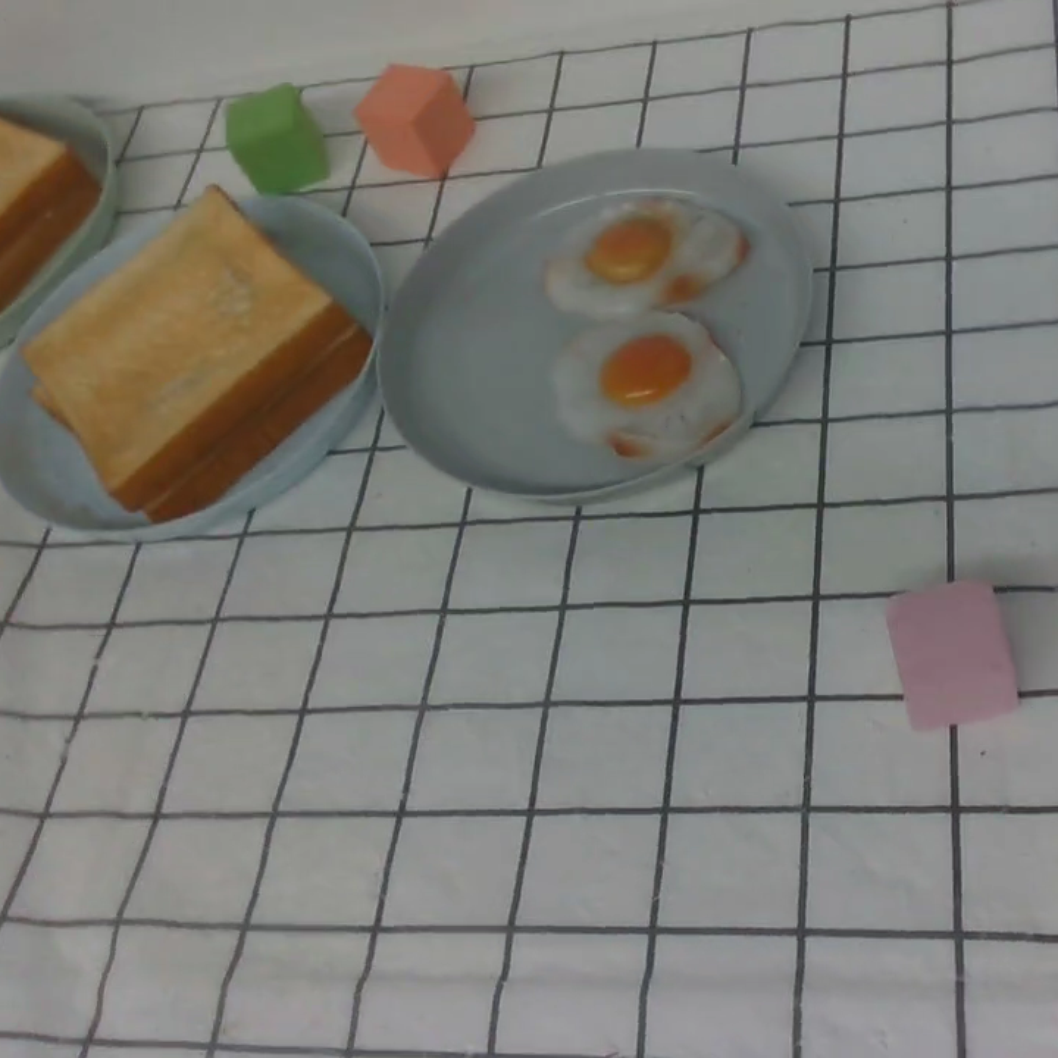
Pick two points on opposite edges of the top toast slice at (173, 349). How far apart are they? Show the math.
Real span ~ 11.1 cm
Opposite edges: (77, 434), (282, 255)
Apparent span = sqrt((282 - 77)**2 + (434 - 255)**2) = 272 px
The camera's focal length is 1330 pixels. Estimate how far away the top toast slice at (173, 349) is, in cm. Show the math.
Distance from the camera = focal length * real span / apparent span = 1330 * 11.1 / 272 = 54.3 cm
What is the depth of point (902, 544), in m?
0.48
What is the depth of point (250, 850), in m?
0.47
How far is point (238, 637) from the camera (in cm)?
52.4
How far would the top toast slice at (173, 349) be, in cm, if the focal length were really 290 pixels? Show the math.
Distance from the camera = focal length * real span / apparent span = 290 * 11.1 / 272 = 11.8 cm
